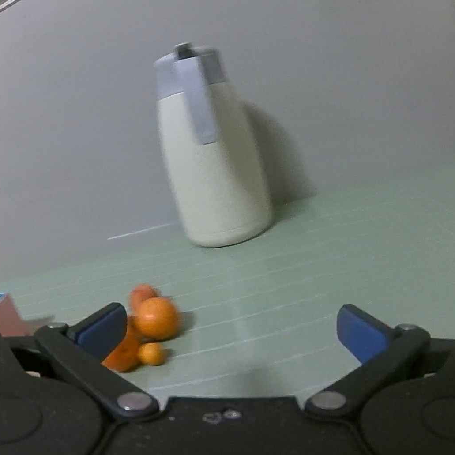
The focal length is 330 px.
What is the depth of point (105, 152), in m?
0.516
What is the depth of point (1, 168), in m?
0.510
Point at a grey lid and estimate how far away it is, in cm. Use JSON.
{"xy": [166, 71], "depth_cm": 37.8}
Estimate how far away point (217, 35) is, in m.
0.468
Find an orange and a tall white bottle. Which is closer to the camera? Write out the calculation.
Orange: pixel (156, 318), depth ≈ 26.5 cm
Tall white bottle: pixel (235, 215), depth ≈ 42.2 cm
Comparison: 26.5 < 42.2
Closer to the camera: orange
